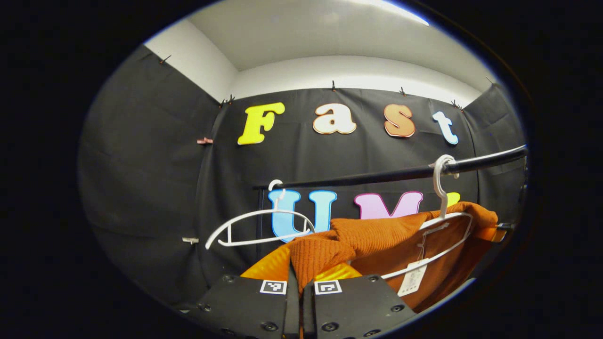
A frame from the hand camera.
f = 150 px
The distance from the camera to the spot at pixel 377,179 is 8.1 in.
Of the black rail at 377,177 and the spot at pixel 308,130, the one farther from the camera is the spot at pixel 308,130.
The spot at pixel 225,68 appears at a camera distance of 56.4 in.
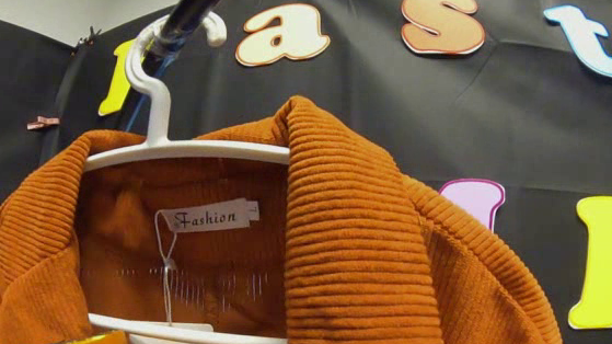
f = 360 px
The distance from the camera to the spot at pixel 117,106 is 35.0 in.
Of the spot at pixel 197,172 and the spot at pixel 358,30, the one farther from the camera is the spot at pixel 358,30.
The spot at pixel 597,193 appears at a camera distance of 19.9 in.
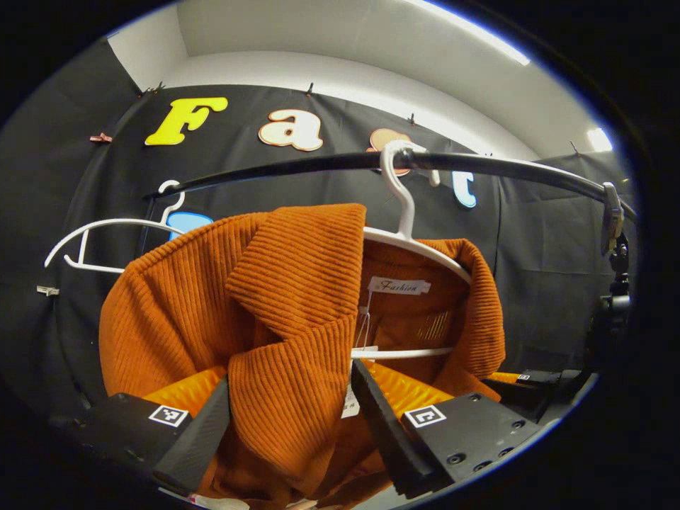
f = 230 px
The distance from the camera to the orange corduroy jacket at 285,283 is 4.4 in.
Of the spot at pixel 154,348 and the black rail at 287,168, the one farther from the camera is the black rail at 287,168.
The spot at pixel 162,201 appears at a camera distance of 22.1 in.
